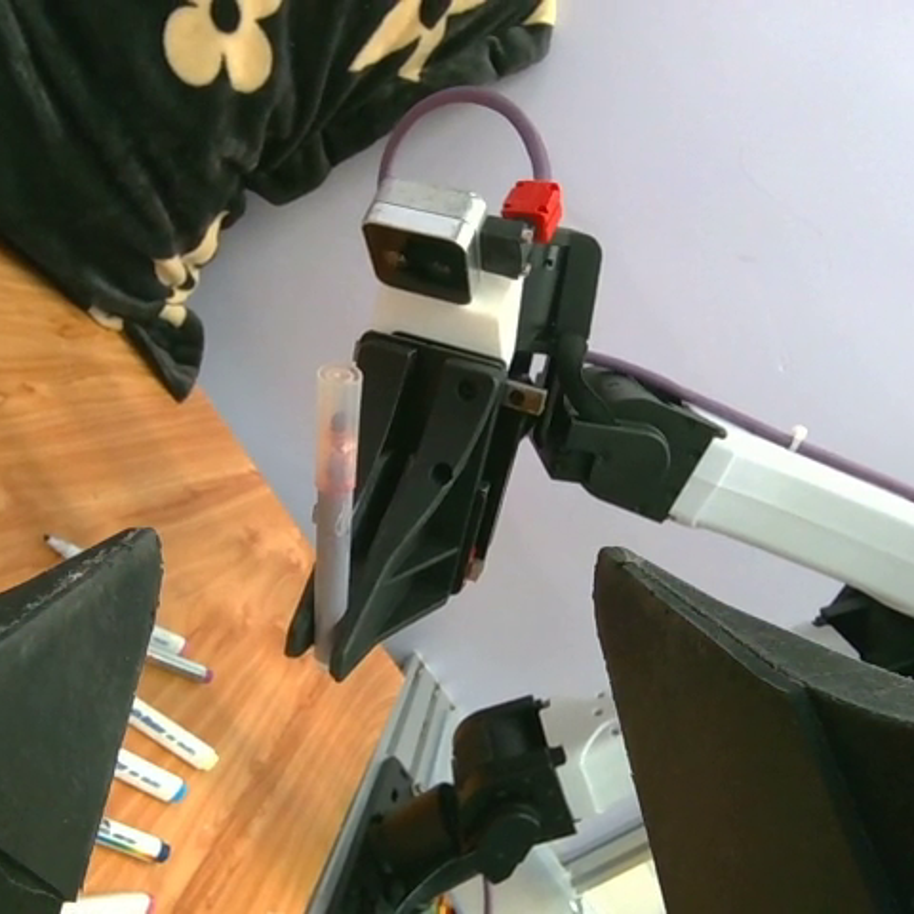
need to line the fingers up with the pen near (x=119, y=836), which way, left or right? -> Should be left.
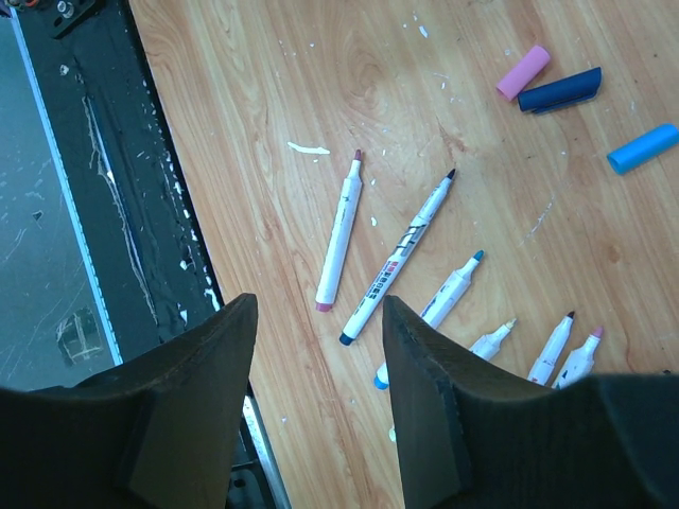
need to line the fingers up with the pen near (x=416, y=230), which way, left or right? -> Should be right.
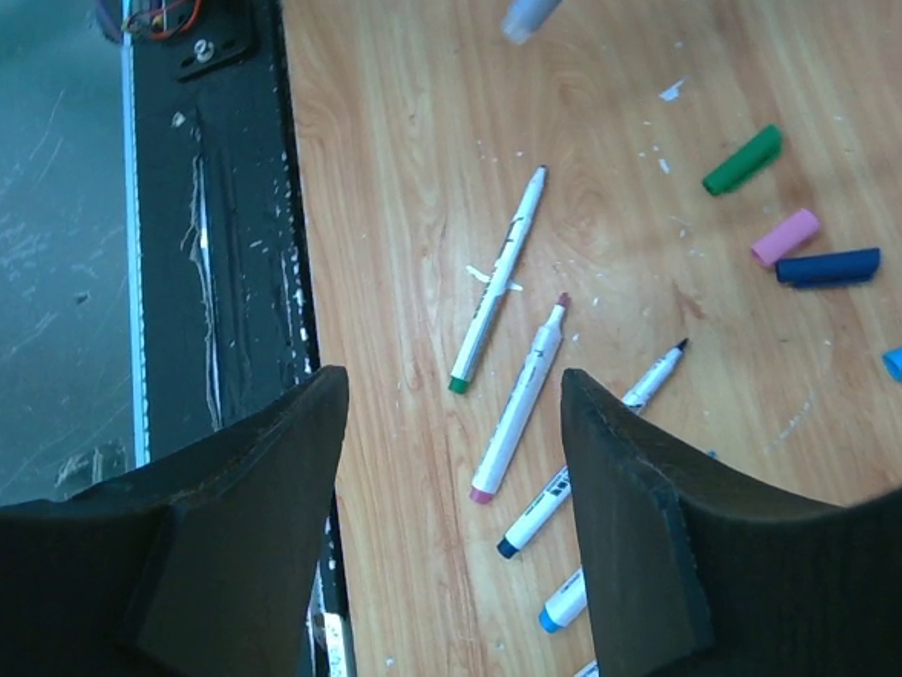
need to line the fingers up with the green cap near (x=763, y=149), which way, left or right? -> Should be right.
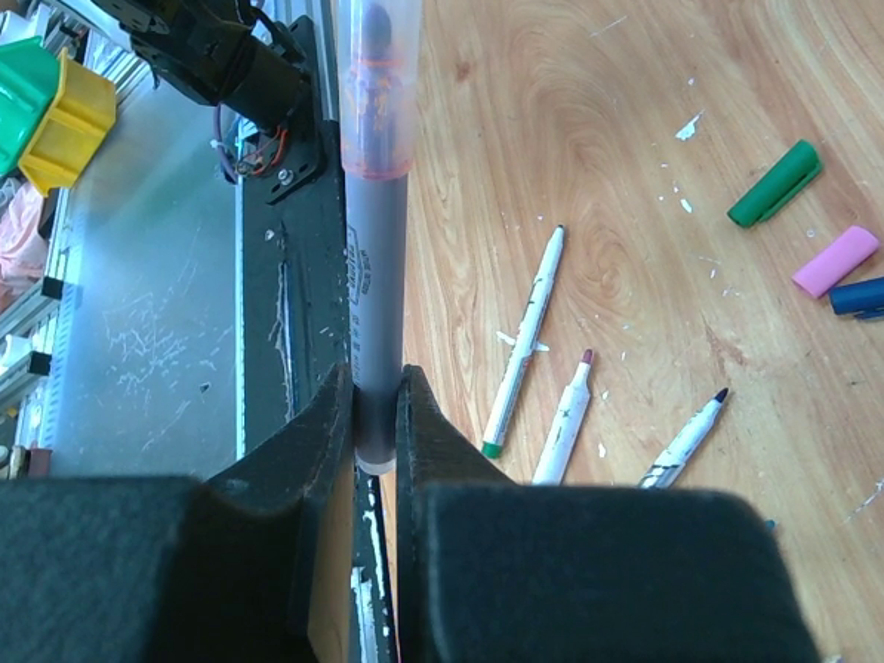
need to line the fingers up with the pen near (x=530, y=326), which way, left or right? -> Should be right.
